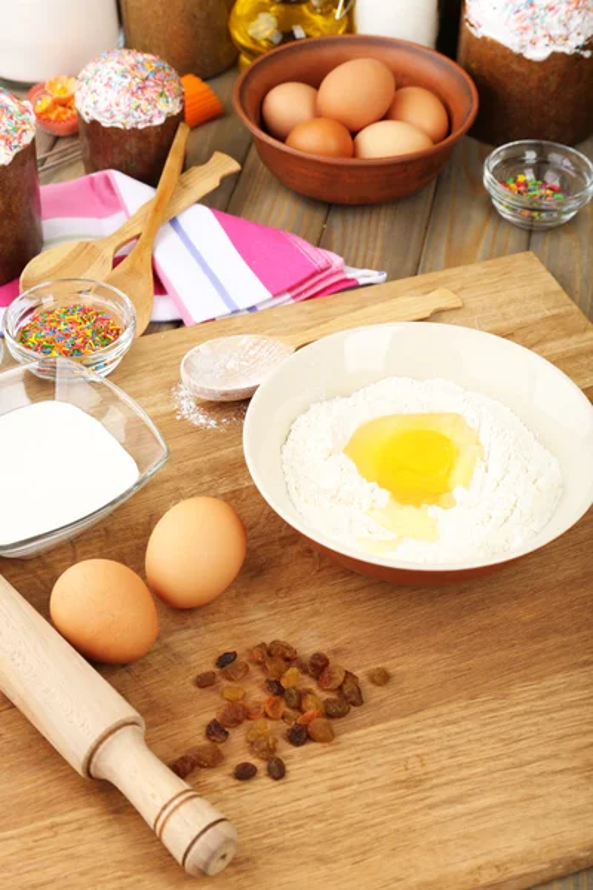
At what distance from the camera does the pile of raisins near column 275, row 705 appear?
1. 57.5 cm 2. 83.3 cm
2
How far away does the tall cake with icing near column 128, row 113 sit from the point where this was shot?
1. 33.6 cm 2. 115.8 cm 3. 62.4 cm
2
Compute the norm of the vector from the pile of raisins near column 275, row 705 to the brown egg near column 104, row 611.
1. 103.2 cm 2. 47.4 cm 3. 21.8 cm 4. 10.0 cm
4
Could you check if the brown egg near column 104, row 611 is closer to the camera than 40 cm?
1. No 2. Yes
1
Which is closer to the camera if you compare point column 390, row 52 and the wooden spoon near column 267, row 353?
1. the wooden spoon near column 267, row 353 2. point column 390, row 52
1
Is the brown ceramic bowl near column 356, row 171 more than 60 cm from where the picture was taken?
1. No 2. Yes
2
